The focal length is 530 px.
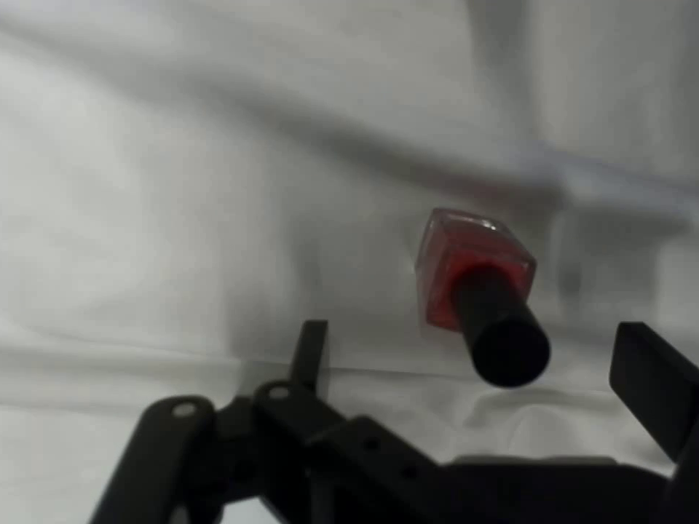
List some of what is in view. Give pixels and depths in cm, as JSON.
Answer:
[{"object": "red bottle", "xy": [485, 295], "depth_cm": 12.8}, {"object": "white cloth", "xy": [84, 218], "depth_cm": 19.2}]

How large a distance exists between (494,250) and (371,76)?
0.229 feet

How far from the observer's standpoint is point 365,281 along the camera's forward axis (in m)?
0.19

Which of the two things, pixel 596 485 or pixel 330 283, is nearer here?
pixel 596 485

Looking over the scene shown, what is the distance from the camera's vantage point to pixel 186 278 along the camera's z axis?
7.73 inches

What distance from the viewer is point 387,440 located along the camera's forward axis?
0.302 feet

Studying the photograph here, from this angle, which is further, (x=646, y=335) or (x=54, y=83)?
(x=54, y=83)

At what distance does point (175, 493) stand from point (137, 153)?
12.9cm

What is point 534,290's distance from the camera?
190 mm

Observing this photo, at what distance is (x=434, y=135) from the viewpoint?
0.18 metres

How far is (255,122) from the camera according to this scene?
17.8 centimetres

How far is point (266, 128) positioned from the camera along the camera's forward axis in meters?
0.18

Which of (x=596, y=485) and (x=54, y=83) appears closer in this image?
(x=596, y=485)

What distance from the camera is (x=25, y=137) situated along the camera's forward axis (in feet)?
0.60

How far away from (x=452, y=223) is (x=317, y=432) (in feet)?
0.31

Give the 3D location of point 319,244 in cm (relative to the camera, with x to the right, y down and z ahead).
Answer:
(-1.1, -0.6, 18.9)

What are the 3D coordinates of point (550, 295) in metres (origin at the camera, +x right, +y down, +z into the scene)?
(0.073, 0.012, 0.190)
